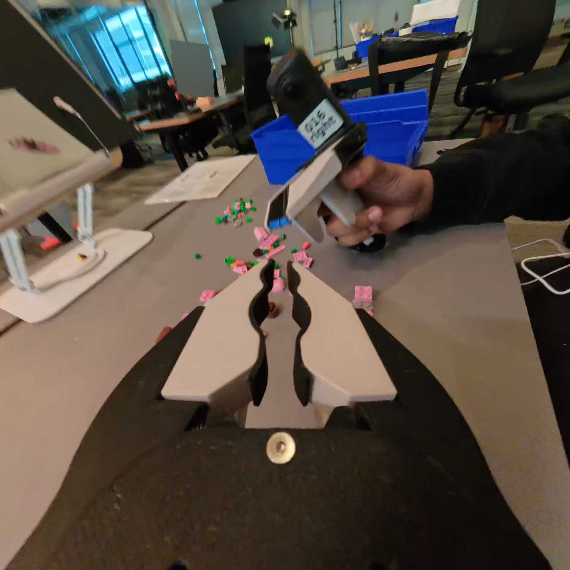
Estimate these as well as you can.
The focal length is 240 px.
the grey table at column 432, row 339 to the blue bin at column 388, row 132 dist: 31.3 centimeters
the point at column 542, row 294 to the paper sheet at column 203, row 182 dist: 68.4 centimeters
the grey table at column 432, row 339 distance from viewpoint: 20.8 centimeters
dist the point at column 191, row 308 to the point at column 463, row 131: 323.3 centimeters
